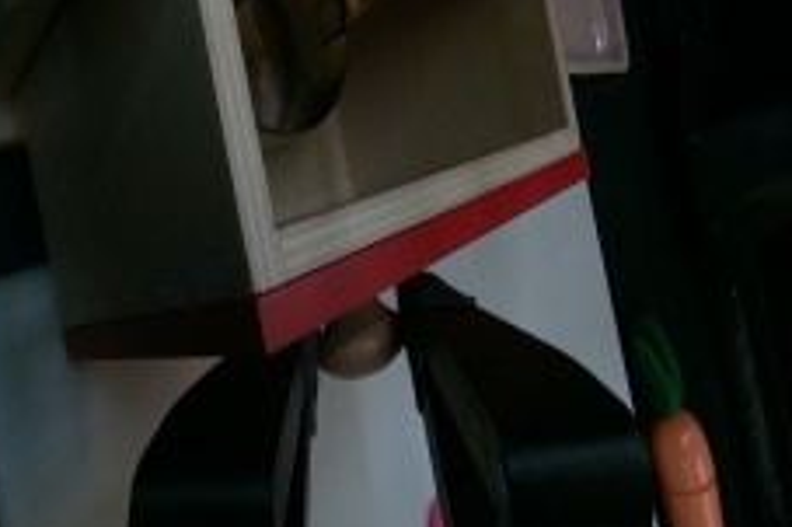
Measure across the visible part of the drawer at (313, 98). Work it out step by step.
Physical span ≈ 13.3 cm
Opposite edges: (32, 154), (559, 50)
Apparent span = sqrt((559 - 32)^2 + (154 - 50)^2) = 537 px
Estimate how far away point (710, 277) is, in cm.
46.4
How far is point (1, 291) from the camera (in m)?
0.131
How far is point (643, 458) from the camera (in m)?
0.073
